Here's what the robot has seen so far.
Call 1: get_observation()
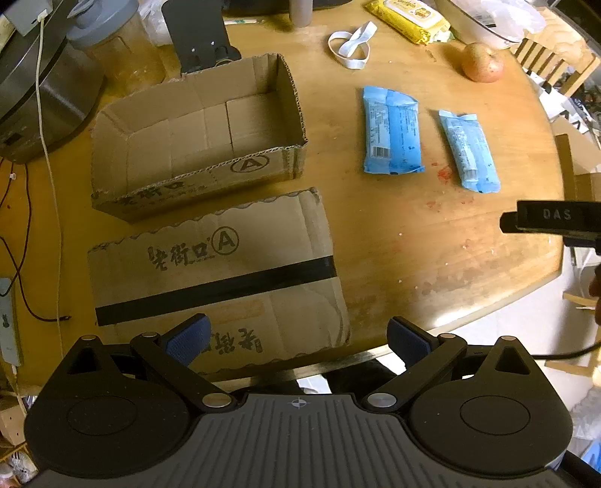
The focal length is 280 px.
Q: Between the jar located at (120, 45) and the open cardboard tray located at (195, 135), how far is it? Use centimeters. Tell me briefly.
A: Roughly 15.9 centimeters.
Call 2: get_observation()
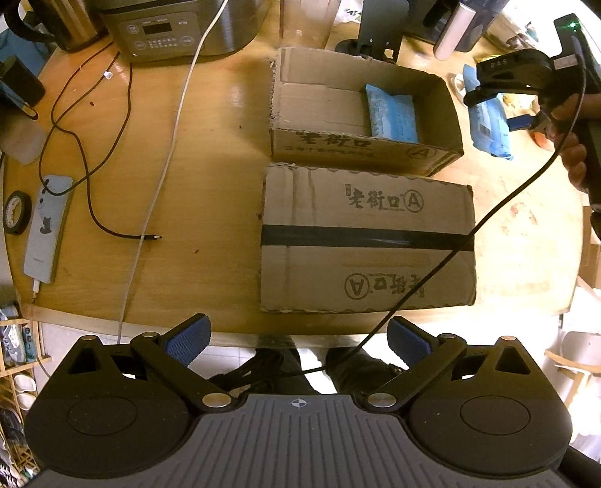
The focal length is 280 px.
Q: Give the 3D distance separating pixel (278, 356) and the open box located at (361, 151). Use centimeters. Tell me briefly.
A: Best guess: 25.2 centimeters.
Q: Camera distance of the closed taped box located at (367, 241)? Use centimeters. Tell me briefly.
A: About 24.5 centimeters.
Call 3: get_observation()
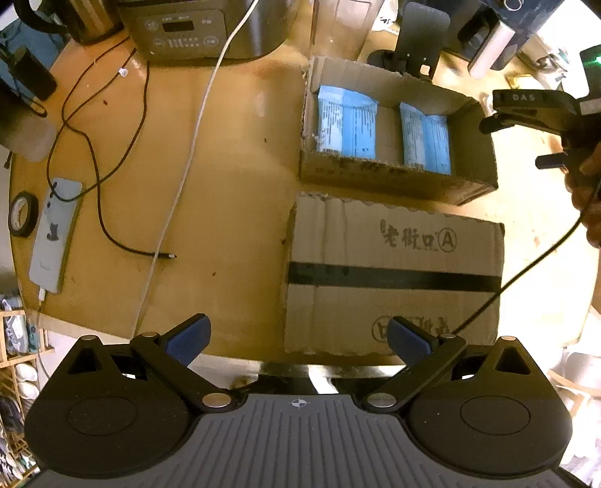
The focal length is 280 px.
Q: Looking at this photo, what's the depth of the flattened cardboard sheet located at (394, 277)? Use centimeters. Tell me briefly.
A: Close to 22.6 centimeters.
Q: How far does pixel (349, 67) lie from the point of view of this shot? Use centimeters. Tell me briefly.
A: 26.7 centimeters or so.
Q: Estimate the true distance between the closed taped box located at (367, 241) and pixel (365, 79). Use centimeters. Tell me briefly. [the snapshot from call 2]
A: Looks like 24.6 centimeters.
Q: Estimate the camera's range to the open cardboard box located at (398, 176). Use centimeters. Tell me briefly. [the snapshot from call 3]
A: I'd say 27.2 centimeters.
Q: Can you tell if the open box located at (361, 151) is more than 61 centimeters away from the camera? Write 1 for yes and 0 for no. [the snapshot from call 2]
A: 0
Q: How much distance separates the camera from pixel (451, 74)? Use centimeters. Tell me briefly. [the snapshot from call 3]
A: The depth is 36.1 centimeters.
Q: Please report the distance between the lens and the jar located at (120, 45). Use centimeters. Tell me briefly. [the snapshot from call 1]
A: About 19.9 centimeters from the camera.
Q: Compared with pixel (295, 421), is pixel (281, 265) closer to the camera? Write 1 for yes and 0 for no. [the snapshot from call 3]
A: 0
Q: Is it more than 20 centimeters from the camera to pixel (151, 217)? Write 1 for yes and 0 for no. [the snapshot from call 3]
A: 1
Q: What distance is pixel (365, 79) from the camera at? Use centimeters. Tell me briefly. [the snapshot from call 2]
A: Close to 32.6 centimeters.
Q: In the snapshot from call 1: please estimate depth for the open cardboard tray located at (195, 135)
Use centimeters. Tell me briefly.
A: Maybe 31.1 centimeters.
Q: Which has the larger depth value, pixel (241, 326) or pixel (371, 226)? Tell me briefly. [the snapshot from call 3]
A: It would be pixel (241, 326).
